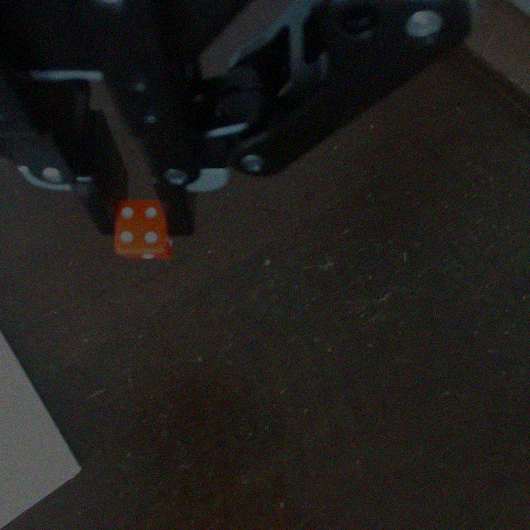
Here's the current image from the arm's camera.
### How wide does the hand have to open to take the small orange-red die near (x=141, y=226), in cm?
1.5 centimeters

